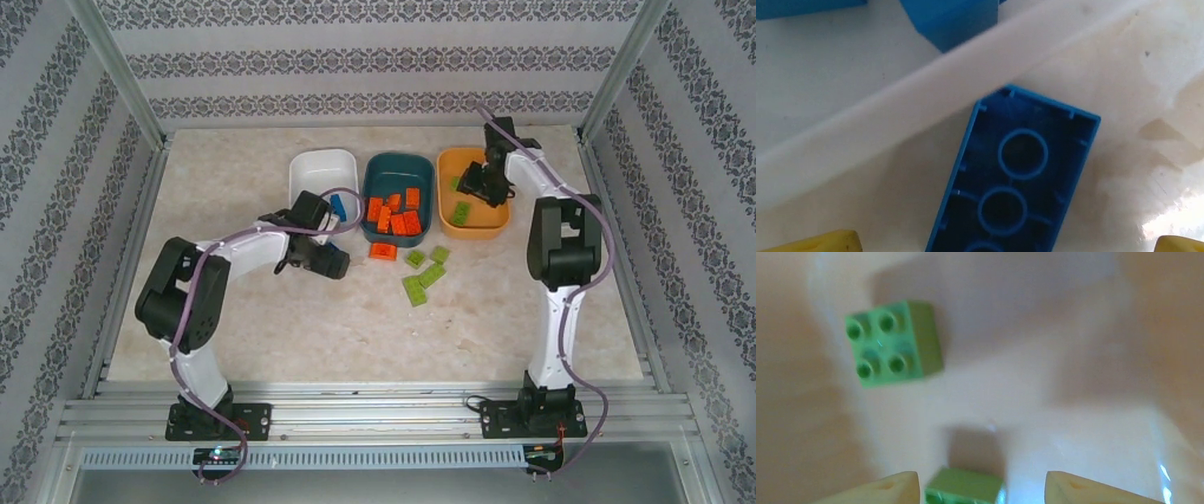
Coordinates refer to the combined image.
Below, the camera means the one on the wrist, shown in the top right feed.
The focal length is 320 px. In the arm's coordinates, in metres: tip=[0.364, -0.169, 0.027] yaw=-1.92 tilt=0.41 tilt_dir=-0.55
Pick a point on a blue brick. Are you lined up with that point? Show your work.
Blue brick: pixel (1007, 207)
Where the gripper would land: (1008, 249)
Error right in the picture ≈ -0.001 m
Error up in the picture ≈ 0.014 m
Picture right, in the arm's axes = (cos(yaw), sin(yaw)) = (cos(-1.92), sin(-1.92)) = (-0.342, -0.940)
Picture up, in the arm's axes = (-sin(yaw), cos(yaw)) = (0.940, -0.342)
Move = error right × picture right + error up × picture up = -0.001 × (-0.342, -0.940) + 0.014 × (0.940, -0.342) = (0.014, -0.004) m
Goal = tip + move = (0.364, -0.169) + (0.014, -0.004) = (0.378, -0.173) m
Distance to move = √(0.014² + (-0.004)²) = 0.015 m
Lined up (within 0.02 m)? 0.015 < 0.02, so yes
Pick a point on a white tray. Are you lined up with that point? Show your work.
White tray: pixel (914, 90)
Where the gripper would land: (1008, 249)
Error right in the picture ≈ -0.029 m
Error up in the picture ≈ 0.047 m
Picture right, in the arm's axes = (cos(yaw), sin(yaw)) = (cos(-1.92), sin(-1.92)) = (-0.342, -0.940)
Picture up, in the arm's axes = (-sin(yaw), cos(yaw)) = (0.940, -0.342)
Move = error right × picture right + error up × picture up = -0.029 × (-0.342, -0.940) + 0.047 × (0.940, -0.342) = (0.054, 0.011) m
Goal = tip + move = (0.364, -0.169) + (0.054, 0.011) = (0.418, -0.158) m
Distance to move = √(0.054² + 0.011²) = 0.055 m
Lined up (within 0.02 m)? 0.055 ≥ 0.02, so no
